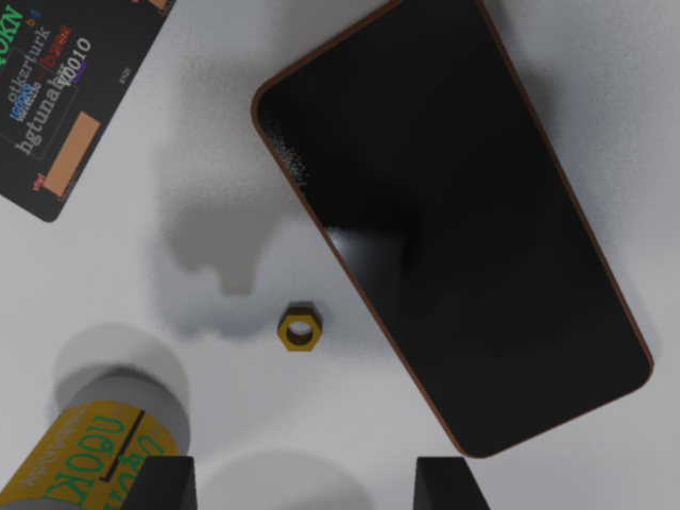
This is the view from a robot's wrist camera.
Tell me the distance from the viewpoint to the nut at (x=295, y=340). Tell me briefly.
About 0.189 metres.
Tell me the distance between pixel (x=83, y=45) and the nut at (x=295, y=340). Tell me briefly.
Roughly 0.109 metres.
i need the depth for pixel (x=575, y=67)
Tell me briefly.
Depth: 0.167 metres.
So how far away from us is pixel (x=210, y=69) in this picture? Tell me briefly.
I'd estimate 0.165 metres.
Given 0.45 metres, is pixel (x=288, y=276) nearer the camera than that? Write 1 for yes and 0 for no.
1
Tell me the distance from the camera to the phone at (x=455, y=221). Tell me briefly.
0.172 metres.
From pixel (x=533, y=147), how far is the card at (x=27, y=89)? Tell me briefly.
Roughly 0.147 metres.
